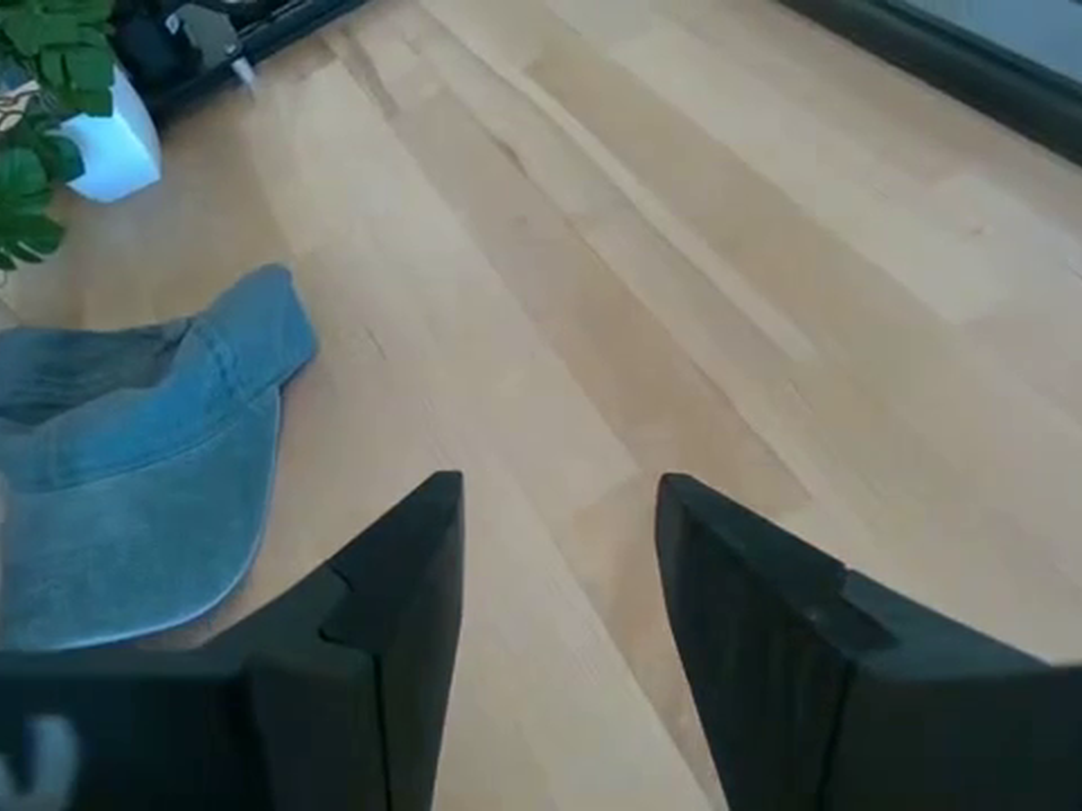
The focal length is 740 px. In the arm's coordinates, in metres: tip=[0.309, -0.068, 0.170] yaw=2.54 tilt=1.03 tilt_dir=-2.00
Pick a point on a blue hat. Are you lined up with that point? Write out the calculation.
Blue hat: pixel (140, 460)
Spot straight below the gripper: (670, 774)
Error right in the picture ≈ -0.219 m
Error up in the picture ≈ 0.136 m
Picture right, in the arm's axes = (cos(yaw), sin(yaw)) = (cos(2.54), sin(2.54)) = (-0.824, 0.566)
Picture up, in the arm's axes = (-sin(yaw), cos(yaw)) = (-0.566, -0.824)
Move = error right × picture right + error up × picture up = -0.219 × (-0.824, 0.566) + 0.136 × (-0.566, -0.824) = (0.103, -0.236) m
New position = tip + move = (0.309, -0.068) + (0.103, -0.236) = (0.412, -0.304) m
Distance to move = √(0.103² + (-0.236)²) = 0.257 m
Lined up (within 0.02 m)? 0.257 ≥ 0.02, so no
